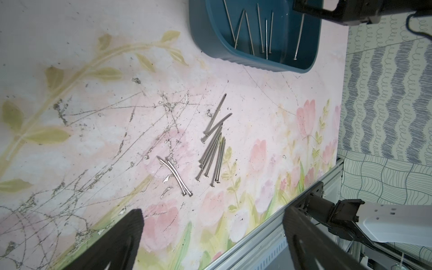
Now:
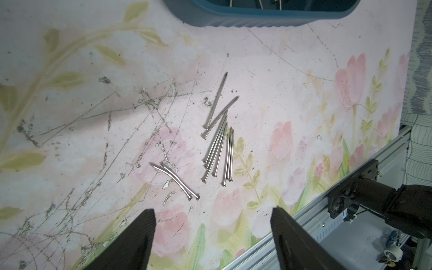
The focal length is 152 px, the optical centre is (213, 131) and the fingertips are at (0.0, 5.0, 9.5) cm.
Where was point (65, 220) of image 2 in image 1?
[69, 201]
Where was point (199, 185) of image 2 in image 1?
[193, 183]
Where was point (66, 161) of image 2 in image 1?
[87, 142]
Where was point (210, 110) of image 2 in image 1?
[210, 120]
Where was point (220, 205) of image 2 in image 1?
[207, 205]
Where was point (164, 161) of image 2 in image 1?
[169, 157]
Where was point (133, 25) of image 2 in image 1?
[167, 45]
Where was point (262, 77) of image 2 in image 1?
[249, 102]
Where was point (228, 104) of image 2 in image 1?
[224, 117]
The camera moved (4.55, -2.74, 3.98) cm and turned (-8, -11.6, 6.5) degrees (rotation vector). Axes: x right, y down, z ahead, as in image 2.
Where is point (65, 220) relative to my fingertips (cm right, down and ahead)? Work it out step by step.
Match in image 1: (69, 201)
Lens distortion: small
With the camera's turn undone = (69, 201) rotated by (8, 11.6, -6.5) degrees = (130, 180)
Disparity in x = 130 - 65 = 65 px
Pixels from centre = 130 - 213 = -83 px
Depth = (focal length * move right - pixels from centre * move ahead) / disparity = (152 * 4.55 - (-83) * 3.98) / 65 = (691.6 - (-330.34)) / 65 = 1021.94 / 65 = 15.7 cm
Right of the camera ≈ -15.3 cm
Down from the camera ≈ 8.7 cm
Offset = (right, down, depth) - fingertips = (-15.3, 8.7, 15.7) - (0.0, 5.0, 9.5) = (-15.3, 3.7, 6.2) cm
Between the fingers? no
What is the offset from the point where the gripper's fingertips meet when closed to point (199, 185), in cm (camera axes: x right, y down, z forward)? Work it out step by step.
Match in image 1: (193, 183)
Lens distortion: small
With the camera's turn undone = (193, 183) rotated by (8, 11.6, -6.5) degrees = (229, 160)
Disparity in x = 229 - 199 = 30 px
Pixels from centre = 229 - 213 = 16 px
Depth = (focal length * move right - pixels from centre * move ahead) / disparity = (152 * 4.55 - 16 * 3.98) / 30 = (691.6 - 63.68) / 30 = 627.92 / 30 = 20.9 cm
Right of the camera ≈ -1.9 cm
Down from the camera ≈ 6.9 cm
Offset = (right, down, depth) - fingertips = (-1.9, 6.9, 20.9) - (0.0, 5.0, 9.5) = (-1.9, 1.9, 11.4) cm
Between the fingers? no
